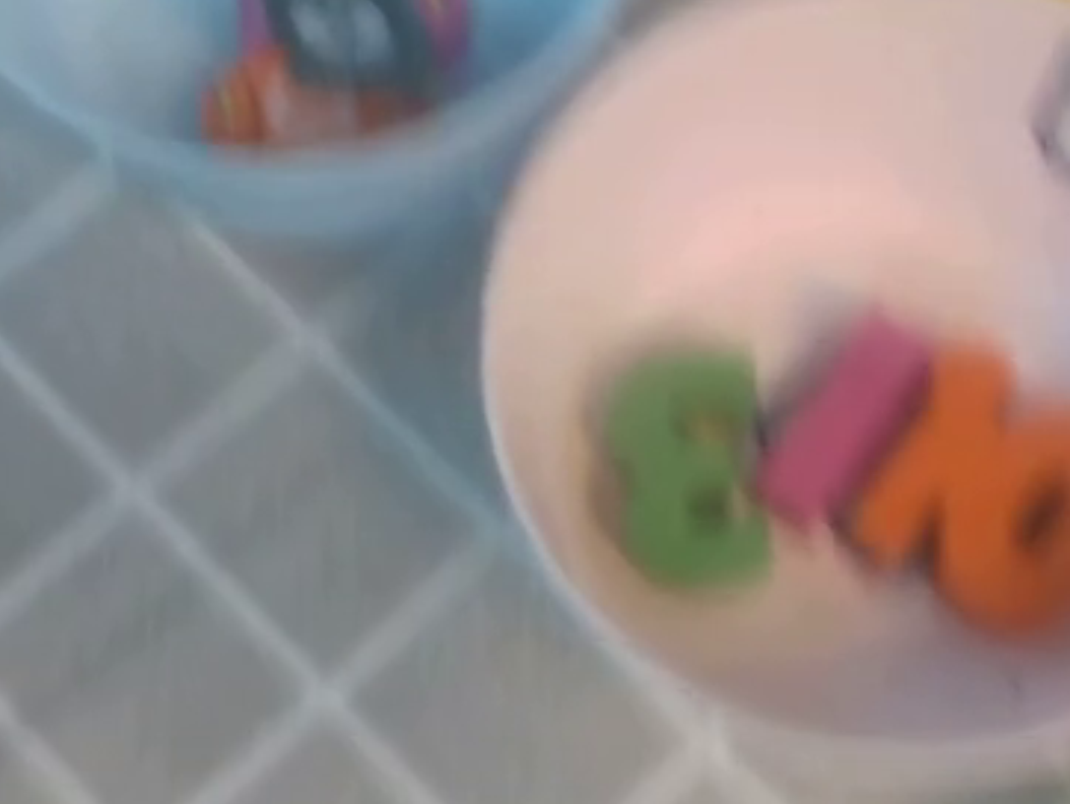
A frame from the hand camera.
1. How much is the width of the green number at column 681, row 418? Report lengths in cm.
2.0 centimeters
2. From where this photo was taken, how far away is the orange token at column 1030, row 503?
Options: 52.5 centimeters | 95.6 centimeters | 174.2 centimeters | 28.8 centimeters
28.8 centimeters
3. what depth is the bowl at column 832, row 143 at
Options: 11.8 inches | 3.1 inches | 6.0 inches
11.8 inches
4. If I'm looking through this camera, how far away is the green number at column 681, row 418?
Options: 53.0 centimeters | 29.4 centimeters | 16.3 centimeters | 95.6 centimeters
29.4 centimeters
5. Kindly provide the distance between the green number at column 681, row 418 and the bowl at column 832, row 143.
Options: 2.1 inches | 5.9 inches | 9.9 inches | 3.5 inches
2.1 inches
